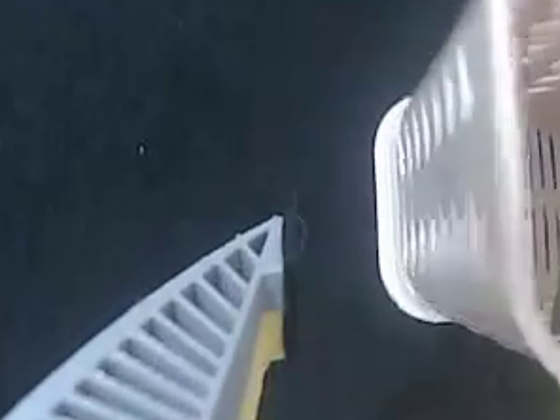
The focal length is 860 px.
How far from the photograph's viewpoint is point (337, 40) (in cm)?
28.1

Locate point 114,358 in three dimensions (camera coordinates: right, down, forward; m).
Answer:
(-0.018, 0.016, 0.102)

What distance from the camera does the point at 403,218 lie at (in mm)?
263

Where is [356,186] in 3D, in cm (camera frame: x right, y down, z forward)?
(2.5, -0.8, 27.9)

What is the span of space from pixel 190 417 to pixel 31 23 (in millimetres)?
215

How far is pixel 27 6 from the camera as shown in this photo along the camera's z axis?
28.2 cm

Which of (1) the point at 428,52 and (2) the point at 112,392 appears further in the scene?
(1) the point at 428,52

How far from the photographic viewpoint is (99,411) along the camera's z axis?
0.094 m

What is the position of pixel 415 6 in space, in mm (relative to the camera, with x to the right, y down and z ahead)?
(45, -68, 281)

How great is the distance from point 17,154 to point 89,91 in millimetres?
29

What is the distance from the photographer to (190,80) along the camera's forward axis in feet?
0.923

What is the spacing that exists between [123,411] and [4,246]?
196 mm

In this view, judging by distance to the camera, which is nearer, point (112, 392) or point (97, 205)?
point (112, 392)

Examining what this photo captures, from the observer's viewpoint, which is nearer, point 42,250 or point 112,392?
point 112,392

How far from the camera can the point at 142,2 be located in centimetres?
28.2

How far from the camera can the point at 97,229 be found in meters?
0.279

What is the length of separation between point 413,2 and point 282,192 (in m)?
0.077

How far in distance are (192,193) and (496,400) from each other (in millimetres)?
117

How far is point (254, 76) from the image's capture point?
11.07 inches

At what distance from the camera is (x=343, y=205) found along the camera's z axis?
0.279m

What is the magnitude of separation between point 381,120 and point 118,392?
195 mm
